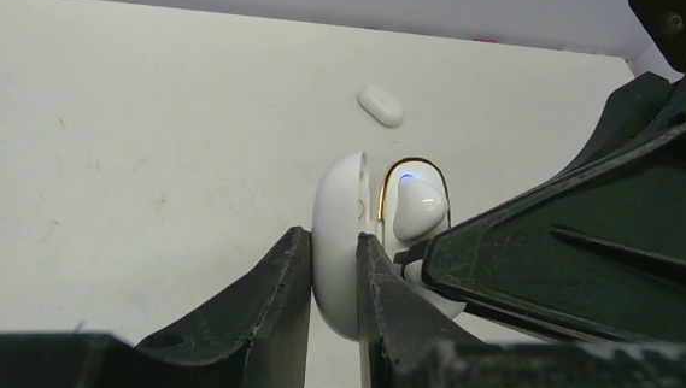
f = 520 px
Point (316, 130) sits 25.0 inches from the camera.
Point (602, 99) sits 33.8 inches from the camera.
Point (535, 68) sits 33.4 inches from the camera.
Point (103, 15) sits 24.6 inches from the camera.
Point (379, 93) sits 26.6 inches from the camera.
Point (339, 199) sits 5.6 inches from the camera.
